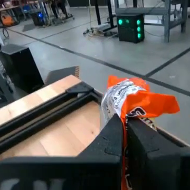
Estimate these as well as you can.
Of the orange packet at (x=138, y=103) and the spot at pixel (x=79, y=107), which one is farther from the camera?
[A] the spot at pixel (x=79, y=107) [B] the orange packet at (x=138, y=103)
A
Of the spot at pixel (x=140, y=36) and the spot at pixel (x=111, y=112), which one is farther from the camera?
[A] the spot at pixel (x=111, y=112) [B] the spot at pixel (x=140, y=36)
B
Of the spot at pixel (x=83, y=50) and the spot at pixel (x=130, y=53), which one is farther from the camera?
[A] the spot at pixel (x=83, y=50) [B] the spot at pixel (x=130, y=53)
A
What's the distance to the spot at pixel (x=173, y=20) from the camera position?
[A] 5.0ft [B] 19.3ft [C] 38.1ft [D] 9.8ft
D
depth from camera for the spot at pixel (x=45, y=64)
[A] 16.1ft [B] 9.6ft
B
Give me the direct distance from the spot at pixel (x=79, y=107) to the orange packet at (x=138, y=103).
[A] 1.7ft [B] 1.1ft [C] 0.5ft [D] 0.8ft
B
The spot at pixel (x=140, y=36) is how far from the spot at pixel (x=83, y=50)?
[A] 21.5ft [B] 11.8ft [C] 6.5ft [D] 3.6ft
D
